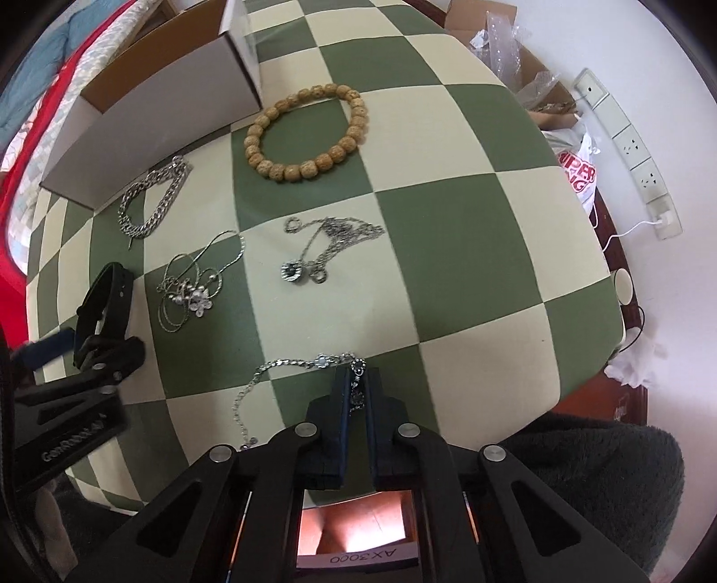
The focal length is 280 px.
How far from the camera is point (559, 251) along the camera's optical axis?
0.13 meters

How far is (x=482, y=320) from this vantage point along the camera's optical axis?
0.410 feet

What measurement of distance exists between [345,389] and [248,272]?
3.02 inches

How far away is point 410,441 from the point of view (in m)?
0.07

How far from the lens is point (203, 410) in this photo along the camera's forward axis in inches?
5.02

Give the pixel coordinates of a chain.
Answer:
(292,363)

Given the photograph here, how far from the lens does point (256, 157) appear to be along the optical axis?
0.430 ft

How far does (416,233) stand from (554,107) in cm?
61.9

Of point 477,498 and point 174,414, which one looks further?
point 174,414

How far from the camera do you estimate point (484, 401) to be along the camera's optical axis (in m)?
0.12

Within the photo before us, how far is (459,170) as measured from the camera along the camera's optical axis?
0.433ft

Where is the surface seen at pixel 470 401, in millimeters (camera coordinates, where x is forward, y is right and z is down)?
(122, 56, 47)

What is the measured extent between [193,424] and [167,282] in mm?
83

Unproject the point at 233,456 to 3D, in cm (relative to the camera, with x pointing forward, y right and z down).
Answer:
(6.1, -3.3, 4.1)

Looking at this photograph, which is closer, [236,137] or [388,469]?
[388,469]

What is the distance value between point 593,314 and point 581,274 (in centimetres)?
2.6

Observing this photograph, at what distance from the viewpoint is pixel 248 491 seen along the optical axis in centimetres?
6.0

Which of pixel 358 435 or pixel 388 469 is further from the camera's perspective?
pixel 358 435
